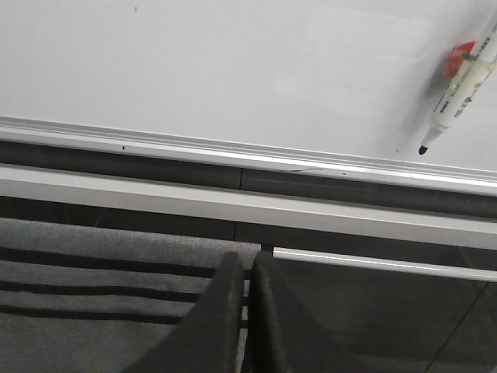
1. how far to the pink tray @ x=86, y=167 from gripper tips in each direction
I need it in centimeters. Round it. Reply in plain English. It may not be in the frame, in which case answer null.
null
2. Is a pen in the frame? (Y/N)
Y
